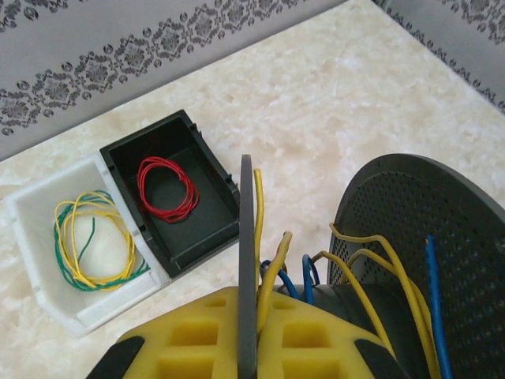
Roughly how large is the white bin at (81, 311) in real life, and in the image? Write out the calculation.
True span ≈ 18.5 cm
Edge pixels: (42, 180), (117, 314)
Span in pixels = √((117 - 42)² + (314 - 180)²) = 154 px
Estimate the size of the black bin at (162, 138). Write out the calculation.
True span ≈ 18.5 cm
Edge pixels: (147, 127), (212, 255)
Span in pixels = √((212 - 147)² + (255 - 127)²) = 144 px
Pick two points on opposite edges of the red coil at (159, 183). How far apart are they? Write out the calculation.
True span ≈ 10.2 cm
Edge pixels: (142, 161), (186, 216)
Span in pixels = √((186 - 142)² + (216 - 161)²) = 70 px
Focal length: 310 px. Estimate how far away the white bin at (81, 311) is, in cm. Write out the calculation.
Distance = focal length × true span / span in pixels = 310 × 18.5 / 154 = 37.2 cm
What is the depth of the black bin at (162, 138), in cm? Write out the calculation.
Distance = focal length × true span / span in pixels = 310 × 18.5 / 144 = 39.8 cm
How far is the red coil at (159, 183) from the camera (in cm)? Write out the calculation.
Distance = focal length × true span / span in pixels = 310 × 10.2 / 70 = 45.2 cm
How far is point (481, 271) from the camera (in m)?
0.094
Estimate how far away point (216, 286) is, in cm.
40.1
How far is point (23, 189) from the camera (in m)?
0.369
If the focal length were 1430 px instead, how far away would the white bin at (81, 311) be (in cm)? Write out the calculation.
Distance = focal length × true span / span in pixels = 1430 × 18.5 / 154 = 171.8 cm
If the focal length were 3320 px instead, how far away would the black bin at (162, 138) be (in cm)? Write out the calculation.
Distance = focal length × true span / span in pixels = 3320 × 18.5 / 144 = 426.5 cm
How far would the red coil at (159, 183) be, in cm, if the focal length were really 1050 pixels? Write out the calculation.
Distance = focal length × true span / span in pixels = 1050 × 10.2 / 70 = 153.0 cm
